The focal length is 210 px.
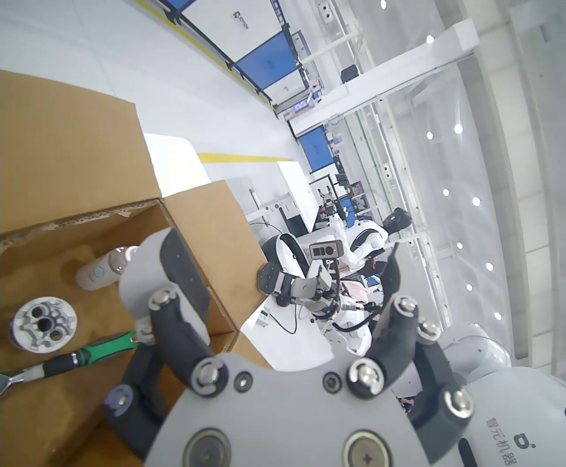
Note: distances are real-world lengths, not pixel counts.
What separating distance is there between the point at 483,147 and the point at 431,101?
1.722 meters

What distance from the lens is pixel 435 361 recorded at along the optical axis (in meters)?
0.072

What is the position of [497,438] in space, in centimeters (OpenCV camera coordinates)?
(28.4, 28.0, 23.8)

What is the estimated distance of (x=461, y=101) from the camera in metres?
4.327

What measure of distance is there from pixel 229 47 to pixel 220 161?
78.91 inches

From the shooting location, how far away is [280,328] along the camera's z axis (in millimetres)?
1993

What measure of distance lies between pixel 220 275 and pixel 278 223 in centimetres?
265.5

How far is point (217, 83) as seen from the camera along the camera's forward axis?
2668mm

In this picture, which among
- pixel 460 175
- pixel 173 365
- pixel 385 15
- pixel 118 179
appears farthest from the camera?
pixel 460 175

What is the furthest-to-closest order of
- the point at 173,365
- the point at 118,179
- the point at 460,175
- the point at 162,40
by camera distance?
the point at 460,175, the point at 162,40, the point at 118,179, the point at 173,365

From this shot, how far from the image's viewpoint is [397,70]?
4.408 m

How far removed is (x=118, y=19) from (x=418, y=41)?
5.569 m

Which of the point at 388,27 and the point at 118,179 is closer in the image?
the point at 118,179

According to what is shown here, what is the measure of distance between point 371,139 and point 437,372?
7.020 m

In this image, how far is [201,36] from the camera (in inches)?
99.62

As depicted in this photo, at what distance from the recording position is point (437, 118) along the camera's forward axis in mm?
5159

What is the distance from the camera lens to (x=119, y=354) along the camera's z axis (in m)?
0.297

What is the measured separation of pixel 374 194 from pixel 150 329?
7.090 metres

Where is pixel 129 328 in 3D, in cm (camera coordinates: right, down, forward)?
(-25.5, 15.3, 32.4)

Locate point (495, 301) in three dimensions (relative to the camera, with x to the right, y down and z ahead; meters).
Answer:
(5.443, 1.825, 5.214)

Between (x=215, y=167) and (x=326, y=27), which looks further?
(x=326, y=27)

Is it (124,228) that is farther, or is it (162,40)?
(162,40)

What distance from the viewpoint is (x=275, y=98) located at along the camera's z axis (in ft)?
15.727
